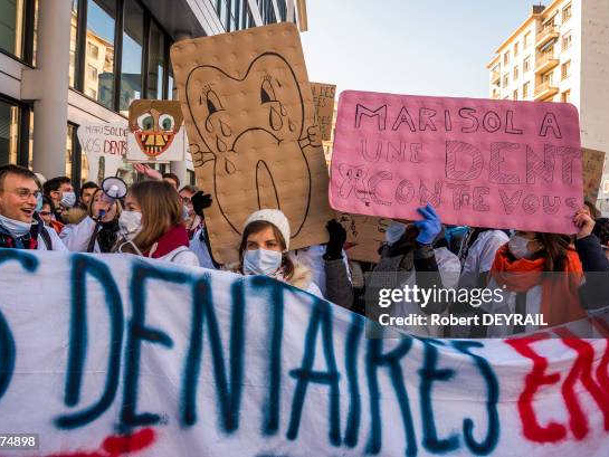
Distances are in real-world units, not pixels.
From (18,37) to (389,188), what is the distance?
8376 millimetres

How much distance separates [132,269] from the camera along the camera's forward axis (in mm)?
2304

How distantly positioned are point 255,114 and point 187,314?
1.30 meters

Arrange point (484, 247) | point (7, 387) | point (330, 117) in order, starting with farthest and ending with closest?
point (330, 117) > point (484, 247) > point (7, 387)

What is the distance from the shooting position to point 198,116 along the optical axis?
3.20 meters

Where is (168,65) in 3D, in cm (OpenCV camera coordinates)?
(-385, -460, 1698)

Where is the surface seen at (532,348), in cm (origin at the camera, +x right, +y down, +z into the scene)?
(92, 48, 244)

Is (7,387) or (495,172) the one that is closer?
(7,387)

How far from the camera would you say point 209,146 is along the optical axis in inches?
125

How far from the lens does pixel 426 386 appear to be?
91.2 inches

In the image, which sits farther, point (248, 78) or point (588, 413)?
point (248, 78)

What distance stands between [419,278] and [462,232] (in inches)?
95.0

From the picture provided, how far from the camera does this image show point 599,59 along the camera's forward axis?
45365 millimetres

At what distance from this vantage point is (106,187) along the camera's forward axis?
424 cm

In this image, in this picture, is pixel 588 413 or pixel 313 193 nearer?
pixel 588 413

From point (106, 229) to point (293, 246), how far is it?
1.81 metres

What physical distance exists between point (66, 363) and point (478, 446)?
157 centimetres

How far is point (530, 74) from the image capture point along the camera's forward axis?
5643 cm

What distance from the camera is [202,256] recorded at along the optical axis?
4.00 meters

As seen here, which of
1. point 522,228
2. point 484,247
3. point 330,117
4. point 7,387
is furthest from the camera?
point 330,117

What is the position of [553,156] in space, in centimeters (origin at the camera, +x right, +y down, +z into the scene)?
(119, -34, 288)

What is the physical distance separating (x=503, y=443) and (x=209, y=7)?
1604 centimetres

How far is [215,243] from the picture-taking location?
10.3ft
